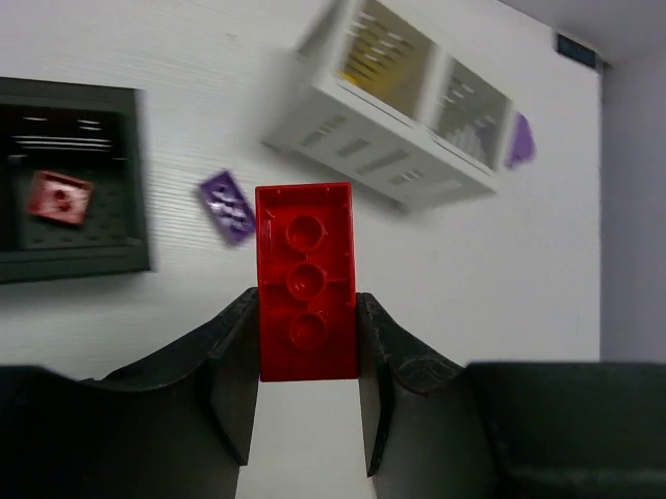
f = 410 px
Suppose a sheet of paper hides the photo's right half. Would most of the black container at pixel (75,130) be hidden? no
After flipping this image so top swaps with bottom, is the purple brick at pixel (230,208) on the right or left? left
